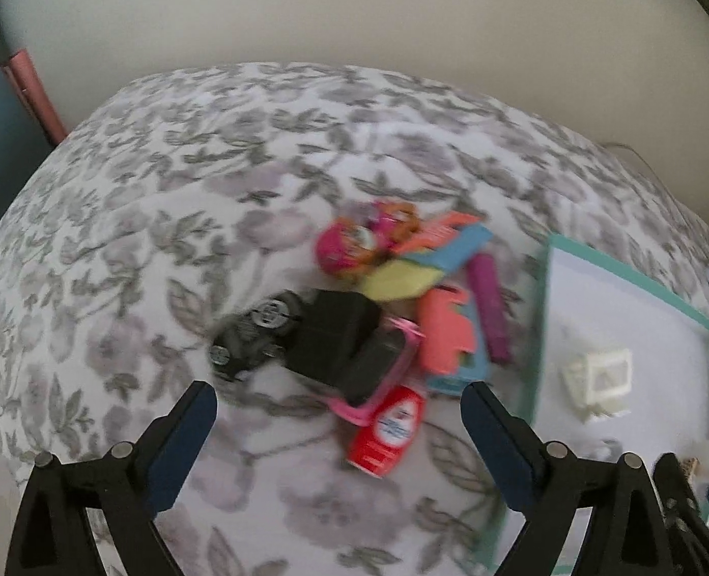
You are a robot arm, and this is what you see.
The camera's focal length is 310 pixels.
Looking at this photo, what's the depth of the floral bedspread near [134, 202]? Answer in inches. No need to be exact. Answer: 10 in
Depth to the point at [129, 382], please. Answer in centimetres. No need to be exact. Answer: 18 cm
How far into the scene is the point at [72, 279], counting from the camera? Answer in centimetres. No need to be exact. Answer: 23 cm
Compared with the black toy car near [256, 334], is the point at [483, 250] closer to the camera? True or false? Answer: False
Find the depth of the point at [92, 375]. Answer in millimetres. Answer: 183 mm
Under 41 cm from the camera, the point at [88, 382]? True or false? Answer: True
